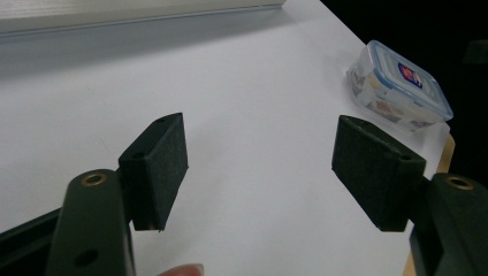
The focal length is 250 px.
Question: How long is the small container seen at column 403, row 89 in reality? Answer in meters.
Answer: It comes to about 0.133 m.

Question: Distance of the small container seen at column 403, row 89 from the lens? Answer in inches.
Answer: The small container seen at column 403, row 89 sits about 11.3 in away.

